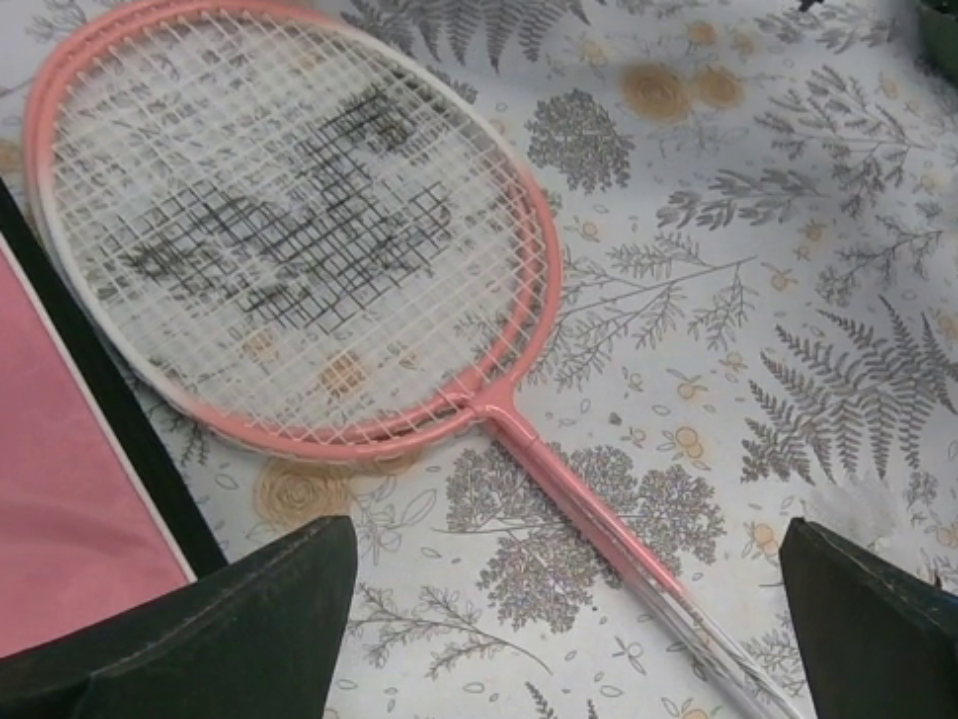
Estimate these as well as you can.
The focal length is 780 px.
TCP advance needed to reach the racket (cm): 22.2
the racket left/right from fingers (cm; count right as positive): -13.3
